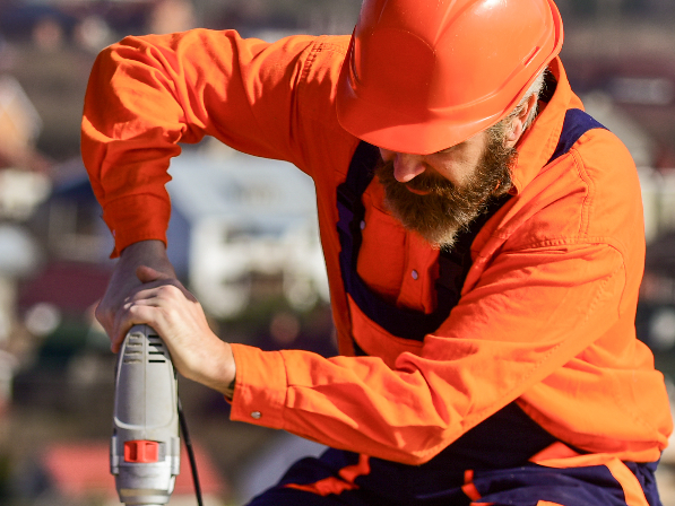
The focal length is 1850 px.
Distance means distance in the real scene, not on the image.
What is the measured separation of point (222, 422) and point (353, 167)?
36.5 metres

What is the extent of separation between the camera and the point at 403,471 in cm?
382

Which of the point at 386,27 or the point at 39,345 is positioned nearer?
the point at 386,27

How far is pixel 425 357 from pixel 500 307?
160 millimetres

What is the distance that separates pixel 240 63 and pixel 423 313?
29.6 inches

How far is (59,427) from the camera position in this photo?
4743 centimetres

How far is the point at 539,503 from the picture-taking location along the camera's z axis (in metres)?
3.61

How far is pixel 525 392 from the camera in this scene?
357cm

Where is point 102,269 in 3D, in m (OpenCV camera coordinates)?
(-7.57, 0.52, 59.41)

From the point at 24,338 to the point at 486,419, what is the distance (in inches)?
2059

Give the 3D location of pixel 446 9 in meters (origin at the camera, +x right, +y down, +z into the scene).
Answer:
(0.19, -0.43, 3.35)

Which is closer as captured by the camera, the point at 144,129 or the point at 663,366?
the point at 144,129

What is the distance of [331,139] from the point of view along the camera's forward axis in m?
3.81

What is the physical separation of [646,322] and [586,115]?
1873 inches

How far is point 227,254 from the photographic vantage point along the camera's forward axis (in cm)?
6041

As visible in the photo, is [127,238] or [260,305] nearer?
[127,238]

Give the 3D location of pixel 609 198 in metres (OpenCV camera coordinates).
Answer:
(0.50, -0.10, 3.46)

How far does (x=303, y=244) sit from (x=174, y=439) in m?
59.8

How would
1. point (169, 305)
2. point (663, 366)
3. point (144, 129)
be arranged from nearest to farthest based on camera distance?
point (169, 305)
point (144, 129)
point (663, 366)

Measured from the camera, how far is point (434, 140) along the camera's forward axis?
338cm

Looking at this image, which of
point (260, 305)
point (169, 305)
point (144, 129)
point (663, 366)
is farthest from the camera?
point (260, 305)

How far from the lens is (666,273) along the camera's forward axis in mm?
61966

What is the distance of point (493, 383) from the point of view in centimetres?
327
